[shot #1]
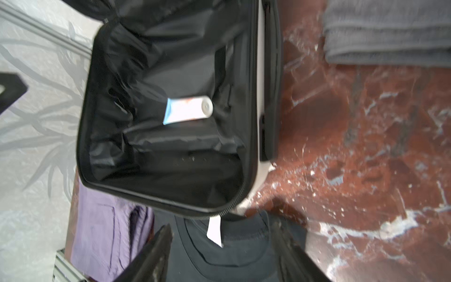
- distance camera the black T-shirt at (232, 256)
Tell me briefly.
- Around 216 millimeters.
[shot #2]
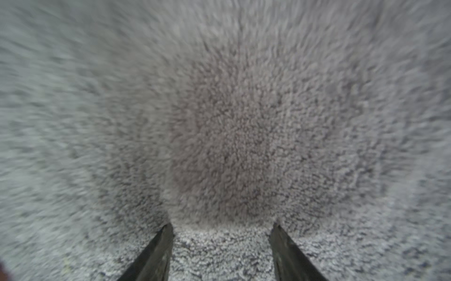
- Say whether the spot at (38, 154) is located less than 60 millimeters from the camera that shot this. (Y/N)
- N.
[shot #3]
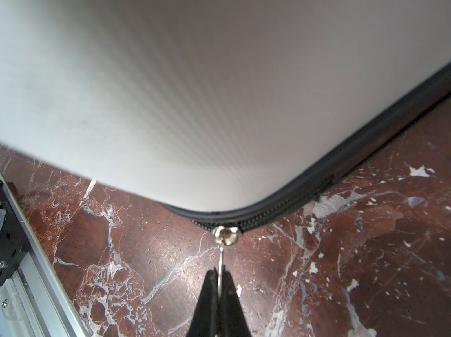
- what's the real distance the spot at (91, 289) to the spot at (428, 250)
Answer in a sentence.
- I get 332 millimeters.
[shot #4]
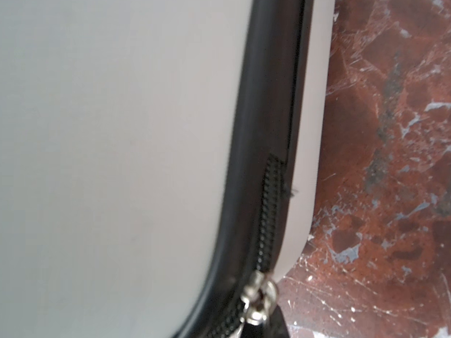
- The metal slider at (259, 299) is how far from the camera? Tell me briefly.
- 87 millimeters or so.
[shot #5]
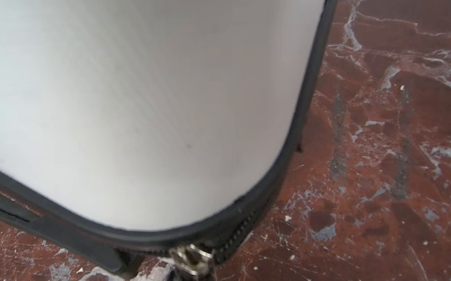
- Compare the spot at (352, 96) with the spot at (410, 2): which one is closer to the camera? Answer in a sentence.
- The spot at (352, 96) is nearer the lens.
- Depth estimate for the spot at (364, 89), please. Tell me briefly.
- Somewhere near 255 millimeters.
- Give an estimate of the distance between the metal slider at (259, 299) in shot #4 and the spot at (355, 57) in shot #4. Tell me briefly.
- Roughly 168 millimeters.
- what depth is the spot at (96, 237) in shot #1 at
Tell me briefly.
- Approximately 411 millimeters.
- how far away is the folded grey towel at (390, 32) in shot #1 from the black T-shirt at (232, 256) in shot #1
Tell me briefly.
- 306 millimeters
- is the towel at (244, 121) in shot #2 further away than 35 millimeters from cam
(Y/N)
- Y.
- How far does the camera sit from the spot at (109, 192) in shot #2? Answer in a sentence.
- The camera is 94 millimeters from the spot at (109, 192) in shot #2.
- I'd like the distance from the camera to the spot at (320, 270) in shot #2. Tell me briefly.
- 96 millimeters from the camera.
